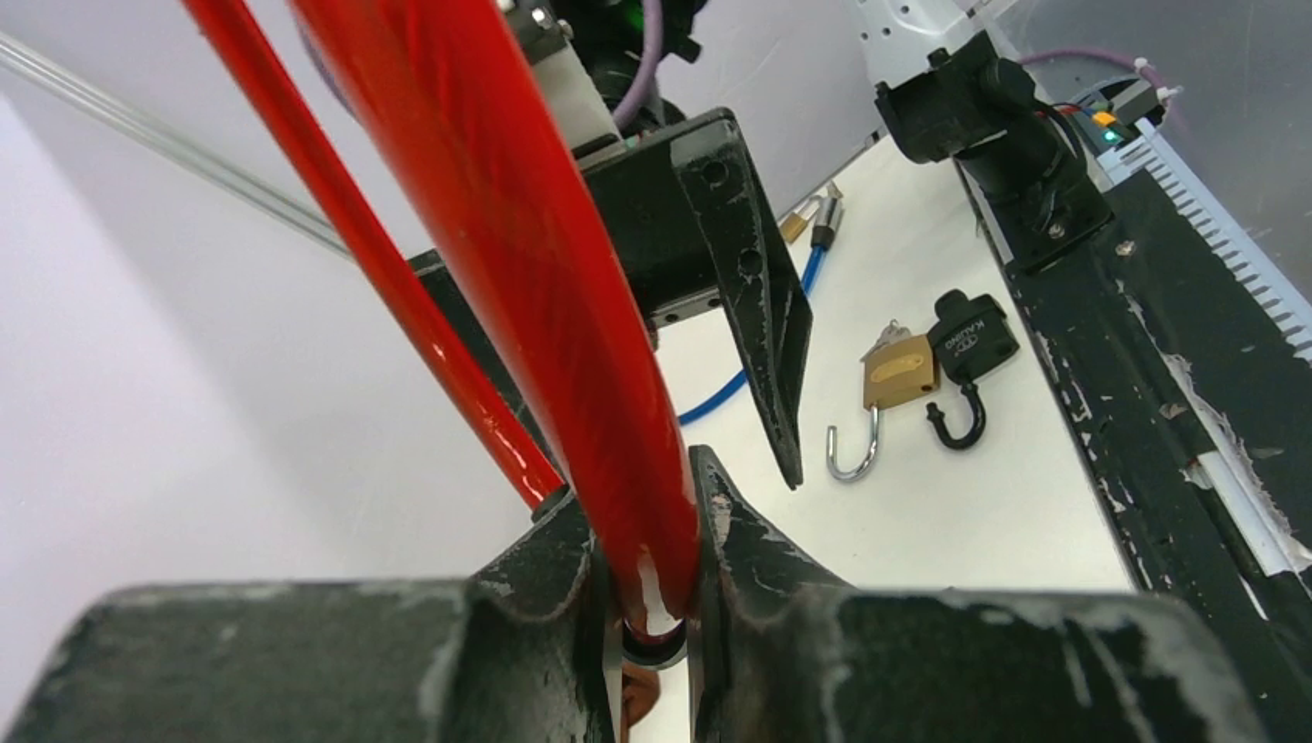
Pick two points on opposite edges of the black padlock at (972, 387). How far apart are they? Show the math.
Physical span ≈ 11.2 cm
Endpoints: (972, 299), (972, 445)
Span in pixels = 445 - 299 = 146 px
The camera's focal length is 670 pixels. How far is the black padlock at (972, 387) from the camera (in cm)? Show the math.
Depth = focal length · physical span / span in pixels = 670 · 11.2 / 146 = 51.4 cm
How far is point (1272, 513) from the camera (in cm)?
32.4
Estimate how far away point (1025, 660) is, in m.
0.033
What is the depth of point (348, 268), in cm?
102.1
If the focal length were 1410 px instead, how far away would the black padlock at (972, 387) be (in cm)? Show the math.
Depth = focal length · physical span / span in pixels = 1410 · 11.2 / 146 = 108.2 cm
